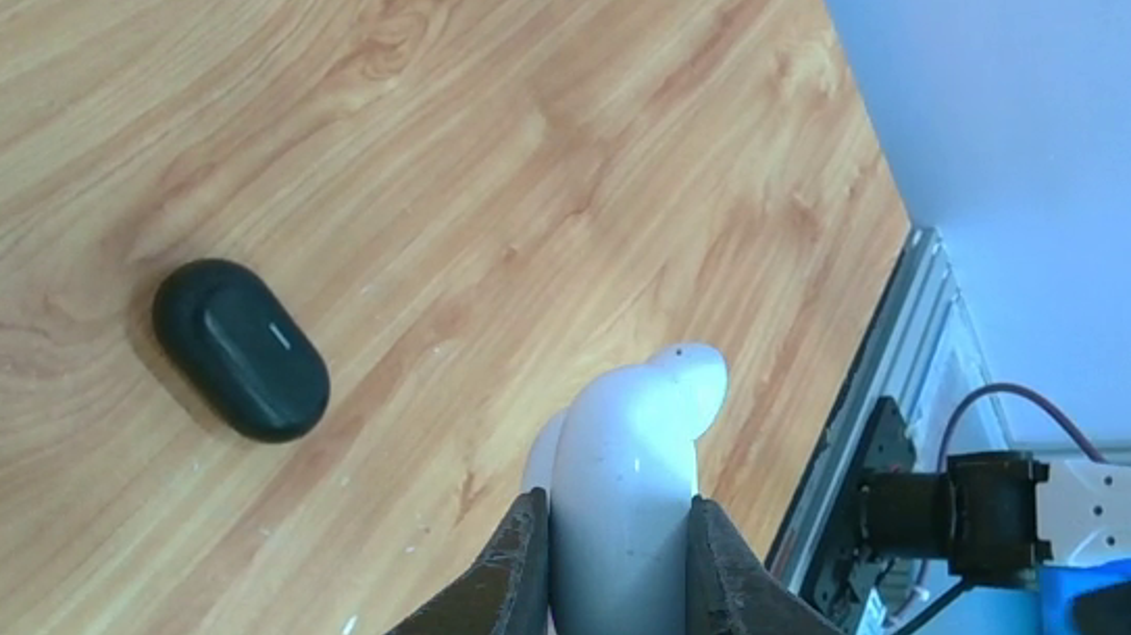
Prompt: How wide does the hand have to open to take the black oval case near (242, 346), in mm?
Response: I'd say 37 mm.

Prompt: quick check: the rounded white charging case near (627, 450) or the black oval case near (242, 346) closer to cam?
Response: The nearer one is the rounded white charging case.

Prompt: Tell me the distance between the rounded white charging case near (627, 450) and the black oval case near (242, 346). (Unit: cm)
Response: Approximately 19.9 cm.

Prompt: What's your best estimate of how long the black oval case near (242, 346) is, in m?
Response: Roughly 0.066 m.

